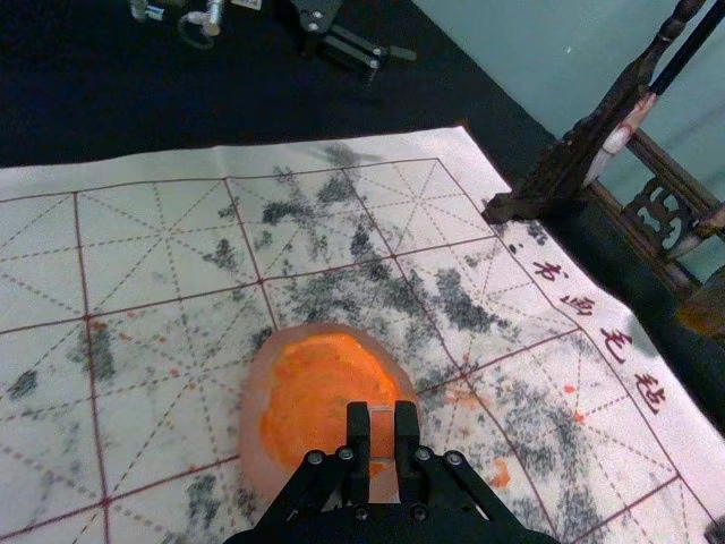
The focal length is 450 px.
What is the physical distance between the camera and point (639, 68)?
0.28m

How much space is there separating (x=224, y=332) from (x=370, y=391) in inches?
3.57

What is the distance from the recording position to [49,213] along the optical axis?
0.922 ft

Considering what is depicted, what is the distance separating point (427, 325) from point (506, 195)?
141 mm

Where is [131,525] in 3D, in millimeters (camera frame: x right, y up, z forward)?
(-99, -110, 192)

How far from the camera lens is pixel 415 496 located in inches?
5.25

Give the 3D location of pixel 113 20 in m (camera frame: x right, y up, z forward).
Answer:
(-0.241, 0.247, 0.433)

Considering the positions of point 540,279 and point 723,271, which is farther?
point 540,279

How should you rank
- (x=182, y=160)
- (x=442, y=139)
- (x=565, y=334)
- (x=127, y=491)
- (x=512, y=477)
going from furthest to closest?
(x=442, y=139) → (x=182, y=160) → (x=565, y=334) → (x=512, y=477) → (x=127, y=491)

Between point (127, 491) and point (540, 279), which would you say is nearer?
point (127, 491)

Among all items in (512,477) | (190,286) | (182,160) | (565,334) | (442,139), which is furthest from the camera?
(442,139)

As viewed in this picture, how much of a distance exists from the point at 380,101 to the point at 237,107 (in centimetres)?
14.5

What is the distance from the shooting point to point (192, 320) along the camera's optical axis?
0.846 ft

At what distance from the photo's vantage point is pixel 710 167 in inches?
14.29

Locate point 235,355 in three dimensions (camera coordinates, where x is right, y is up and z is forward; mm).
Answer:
(-70, -47, 250)

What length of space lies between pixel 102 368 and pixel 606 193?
346 mm

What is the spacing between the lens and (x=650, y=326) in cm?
32.8

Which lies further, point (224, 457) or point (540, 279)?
point (540, 279)

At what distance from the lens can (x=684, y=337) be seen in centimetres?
32.8

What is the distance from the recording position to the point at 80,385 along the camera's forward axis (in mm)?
222

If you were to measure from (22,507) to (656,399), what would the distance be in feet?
1.15

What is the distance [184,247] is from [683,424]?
339 millimetres

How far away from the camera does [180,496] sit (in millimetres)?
202
